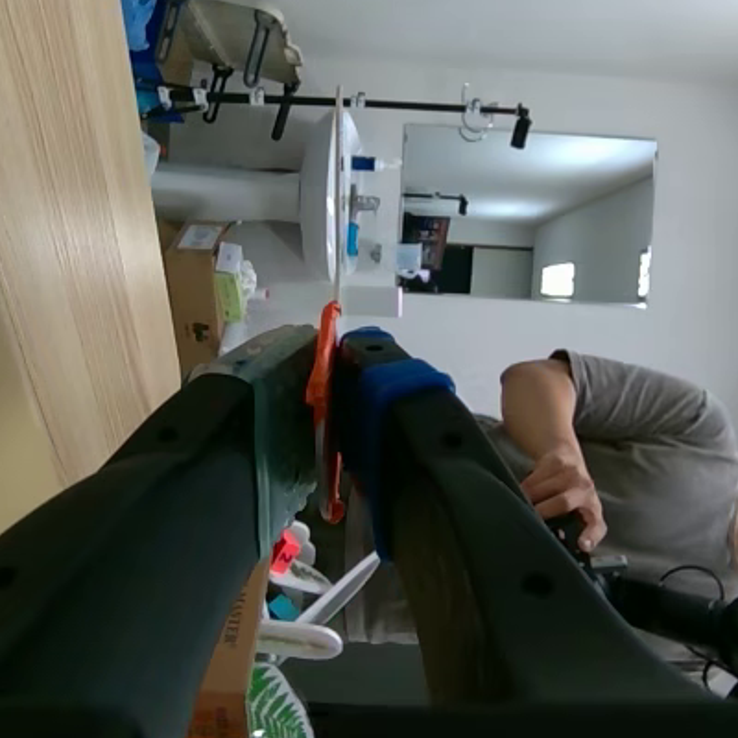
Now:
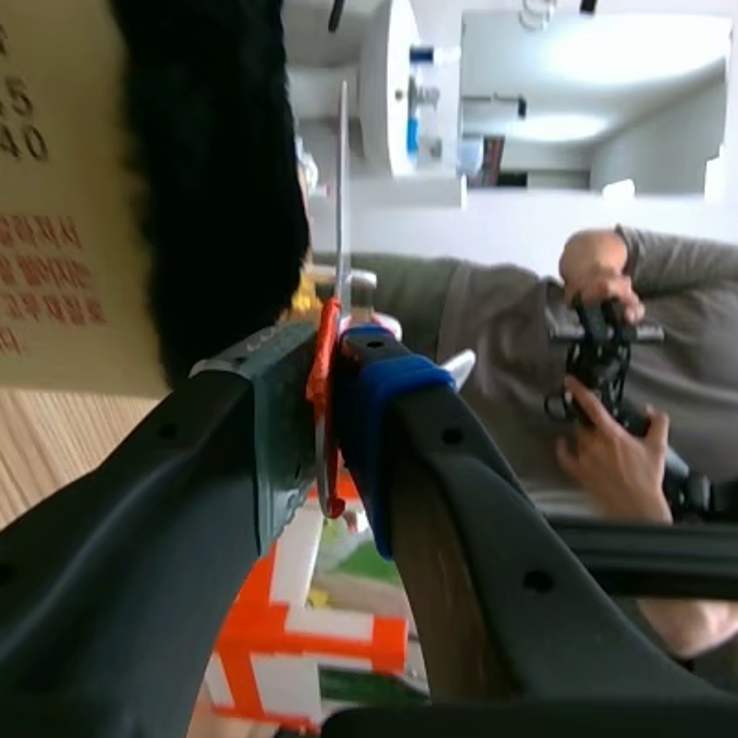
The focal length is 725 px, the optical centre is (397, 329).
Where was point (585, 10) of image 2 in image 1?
[516, 146]
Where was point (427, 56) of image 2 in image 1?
[368, 164]
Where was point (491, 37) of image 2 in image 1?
[432, 147]
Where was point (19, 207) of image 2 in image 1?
out of view
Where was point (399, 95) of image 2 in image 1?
[340, 204]
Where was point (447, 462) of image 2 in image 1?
on the gripper
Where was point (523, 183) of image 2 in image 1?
[461, 287]
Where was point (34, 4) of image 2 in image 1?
out of view
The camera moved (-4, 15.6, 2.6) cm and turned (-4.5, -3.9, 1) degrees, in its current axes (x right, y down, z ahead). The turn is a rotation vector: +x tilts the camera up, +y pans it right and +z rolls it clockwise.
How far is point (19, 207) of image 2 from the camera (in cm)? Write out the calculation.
Same point in image 1: out of view, so can't triangulate
Depth by eye ≈ 12.8 cm
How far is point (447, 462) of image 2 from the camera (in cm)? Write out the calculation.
Same point in image 1: it moves with the camera, so can't triangulate
Depth by eye ≈ 7.5 cm
